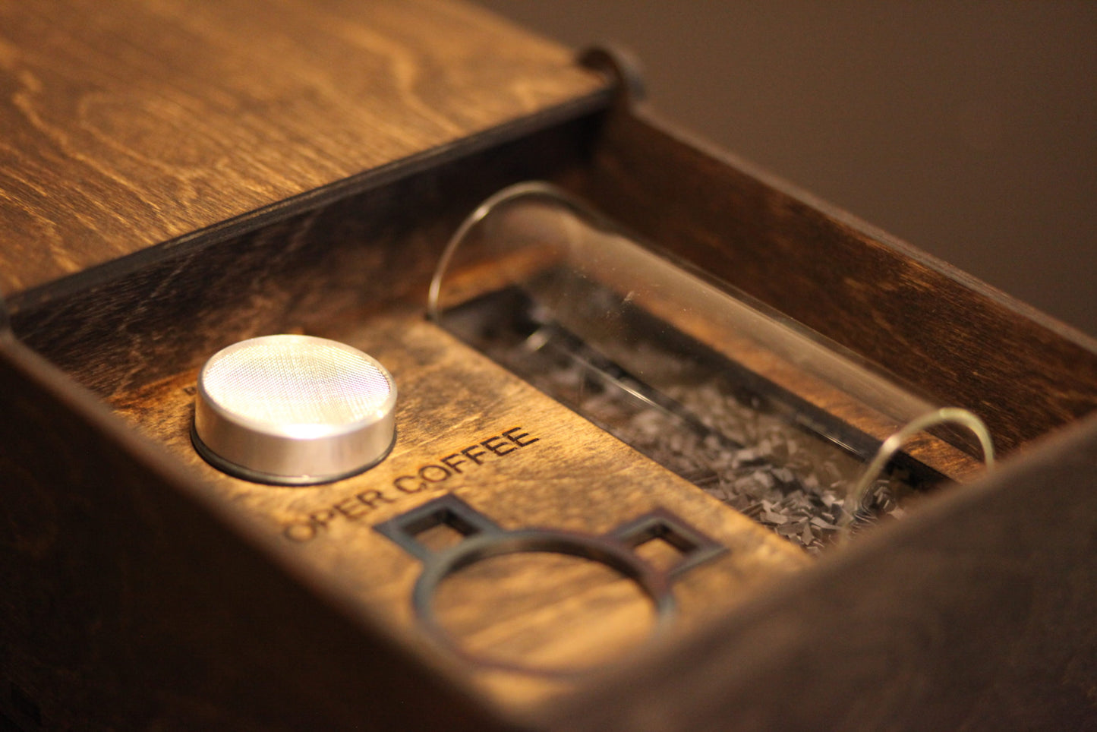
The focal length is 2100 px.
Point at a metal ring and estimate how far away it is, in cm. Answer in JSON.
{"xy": [537, 544], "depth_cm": 51.2}
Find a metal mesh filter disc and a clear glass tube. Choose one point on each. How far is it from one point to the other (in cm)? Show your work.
Metal mesh filter disc: at (293, 409), depth: about 53.2 cm
Clear glass tube: at (683, 362), depth: about 58.8 cm
Gap in the image plane: about 10.3 cm
Depth gap = 58.8 - 53.2 = 5.6 cm
Straight-line distance = sqrt(gap in the image plane^2 + depth gap^2) = sqrt(10.3^2 + 5.6^2) = 11.7 cm
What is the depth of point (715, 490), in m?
0.557
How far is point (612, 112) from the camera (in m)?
0.662
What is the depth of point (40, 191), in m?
0.549
